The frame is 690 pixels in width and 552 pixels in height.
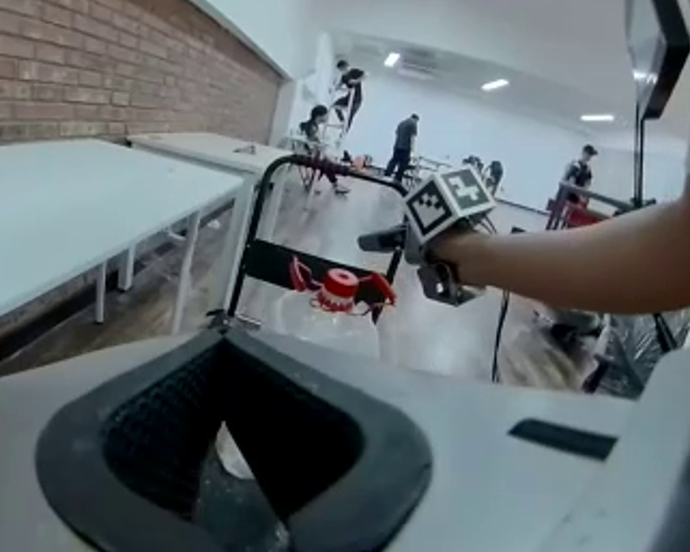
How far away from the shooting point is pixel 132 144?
101.3cm

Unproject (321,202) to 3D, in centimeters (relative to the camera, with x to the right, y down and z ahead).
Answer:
(-26.2, -87.7, 396.9)

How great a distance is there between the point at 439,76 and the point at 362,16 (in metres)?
2.094

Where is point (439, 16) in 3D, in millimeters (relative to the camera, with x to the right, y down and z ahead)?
(1281, -2681, 3000)

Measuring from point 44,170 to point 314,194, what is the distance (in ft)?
13.075

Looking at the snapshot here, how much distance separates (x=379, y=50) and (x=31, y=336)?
5.526 metres

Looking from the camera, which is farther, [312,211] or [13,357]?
[312,211]

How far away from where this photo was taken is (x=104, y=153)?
0.694 meters

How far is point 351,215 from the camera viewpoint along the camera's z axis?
3839 mm

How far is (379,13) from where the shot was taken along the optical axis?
9.763 feet

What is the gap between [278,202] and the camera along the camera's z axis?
187.2cm

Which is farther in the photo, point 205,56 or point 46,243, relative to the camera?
point 205,56

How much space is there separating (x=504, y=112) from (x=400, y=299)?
4046mm

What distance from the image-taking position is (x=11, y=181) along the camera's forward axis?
35.4 centimetres

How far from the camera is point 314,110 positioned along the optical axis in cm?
400.1

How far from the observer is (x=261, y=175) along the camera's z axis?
3.494ft

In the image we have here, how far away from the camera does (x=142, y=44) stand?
2.797 feet

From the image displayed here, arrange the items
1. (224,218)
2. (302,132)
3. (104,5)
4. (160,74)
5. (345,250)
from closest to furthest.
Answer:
(104,5), (160,74), (224,218), (345,250), (302,132)

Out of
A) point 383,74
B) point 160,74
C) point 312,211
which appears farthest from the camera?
point 383,74

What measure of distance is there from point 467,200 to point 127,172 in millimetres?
703

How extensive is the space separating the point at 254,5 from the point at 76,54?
1353 millimetres

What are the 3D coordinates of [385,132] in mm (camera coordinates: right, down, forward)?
(764, -2250, 5103)
